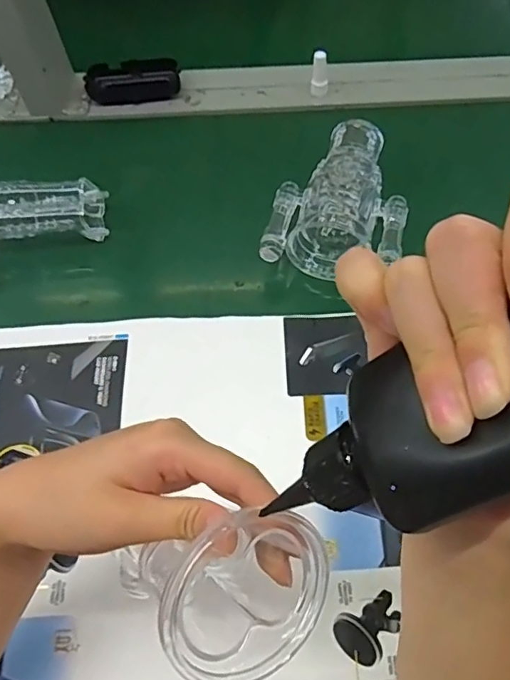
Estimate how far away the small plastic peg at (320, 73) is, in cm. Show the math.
Edge pixels: (320, 49), (318, 97)
Real span: about 5.7 cm
Apparent span = sqrt((320 - 318)^2 + (97 - 49)^2) = 48 px
Focal length: about 550 px
Distance from the camera = focal length * real span / apparent span = 550 * 5.7 / 48 = 65.3 cm
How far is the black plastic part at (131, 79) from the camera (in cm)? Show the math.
Edge pixels: (84, 86), (179, 76)
Real span: about 11.7 cm
Apparent span = sqrt((179 - 84)^2 + (86 - 76)^2) = 96 px
Distance from the camera = focal length * real span / apparent span = 550 * 11.7 / 96 = 67.0 cm
